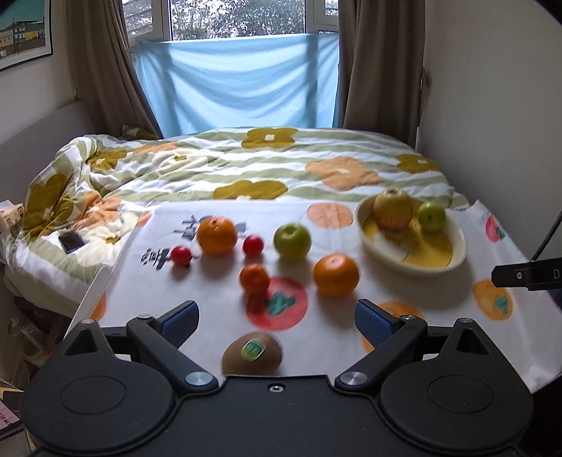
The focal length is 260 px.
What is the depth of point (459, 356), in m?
0.062
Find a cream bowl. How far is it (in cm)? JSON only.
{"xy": [453, 242], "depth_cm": 37.4}
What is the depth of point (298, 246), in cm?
35.0
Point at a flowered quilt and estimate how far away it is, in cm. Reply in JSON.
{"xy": [245, 165], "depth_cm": 104.8}
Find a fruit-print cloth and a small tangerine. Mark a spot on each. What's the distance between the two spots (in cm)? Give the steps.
Fruit-print cloth: at (403, 291), depth ≈ 32.5 cm
Small tangerine: at (254, 278), depth ≈ 31.7 cm
Gap across the image ≈ 20.3 cm
Depth gap = 32.5 - 31.7 = 0.8 cm
Straight-line distance = √(gap across the image² + depth gap²) = √(20.3² + 0.8²) = 20.3 cm
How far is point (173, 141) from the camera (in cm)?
118.6
